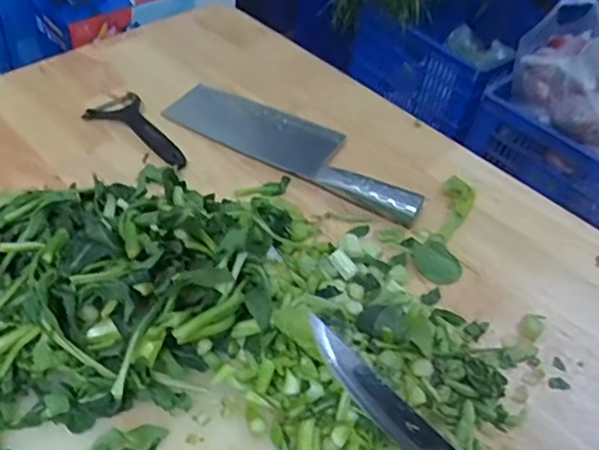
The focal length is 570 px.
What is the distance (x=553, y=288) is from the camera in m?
0.544

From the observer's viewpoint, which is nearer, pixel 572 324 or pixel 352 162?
pixel 572 324

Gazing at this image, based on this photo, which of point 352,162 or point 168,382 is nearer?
point 168,382

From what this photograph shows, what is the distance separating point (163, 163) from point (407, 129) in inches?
11.61

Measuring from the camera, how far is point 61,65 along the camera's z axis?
0.714 metres

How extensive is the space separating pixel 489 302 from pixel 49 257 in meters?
0.378

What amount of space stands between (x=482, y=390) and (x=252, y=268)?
203mm

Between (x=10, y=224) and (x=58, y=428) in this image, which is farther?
(x=10, y=224)

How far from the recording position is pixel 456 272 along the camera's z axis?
54.7cm

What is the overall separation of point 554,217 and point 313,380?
0.356 meters

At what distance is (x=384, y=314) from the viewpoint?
0.448 metres

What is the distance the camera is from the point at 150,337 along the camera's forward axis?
1.267 feet

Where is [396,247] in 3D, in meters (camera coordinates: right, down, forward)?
(0.093, 0.022, 0.556)

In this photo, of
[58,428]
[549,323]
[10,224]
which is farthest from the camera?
[549,323]

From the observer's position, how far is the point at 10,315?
408 millimetres

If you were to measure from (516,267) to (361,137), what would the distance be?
22.7cm

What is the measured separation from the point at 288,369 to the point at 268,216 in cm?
16.8

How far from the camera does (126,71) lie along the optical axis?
713 mm

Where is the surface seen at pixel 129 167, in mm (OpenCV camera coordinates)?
(-182, -62, 601)

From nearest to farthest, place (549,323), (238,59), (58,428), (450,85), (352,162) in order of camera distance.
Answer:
1. (58,428)
2. (549,323)
3. (352,162)
4. (238,59)
5. (450,85)

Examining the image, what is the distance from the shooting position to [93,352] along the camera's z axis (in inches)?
15.70

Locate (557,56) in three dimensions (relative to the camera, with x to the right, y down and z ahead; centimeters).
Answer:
(56.9, -37.1, 128.7)

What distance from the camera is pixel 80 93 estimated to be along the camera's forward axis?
67.5cm
